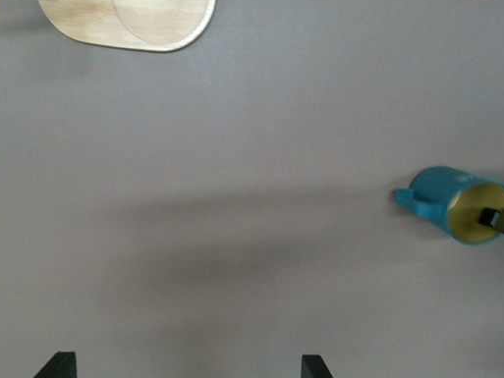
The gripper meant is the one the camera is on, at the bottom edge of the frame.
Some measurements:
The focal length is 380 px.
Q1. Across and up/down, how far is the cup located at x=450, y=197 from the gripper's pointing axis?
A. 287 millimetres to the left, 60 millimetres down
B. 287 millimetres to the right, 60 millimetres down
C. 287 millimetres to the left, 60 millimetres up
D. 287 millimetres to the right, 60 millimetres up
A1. D

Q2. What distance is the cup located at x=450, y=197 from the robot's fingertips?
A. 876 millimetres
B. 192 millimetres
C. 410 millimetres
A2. C

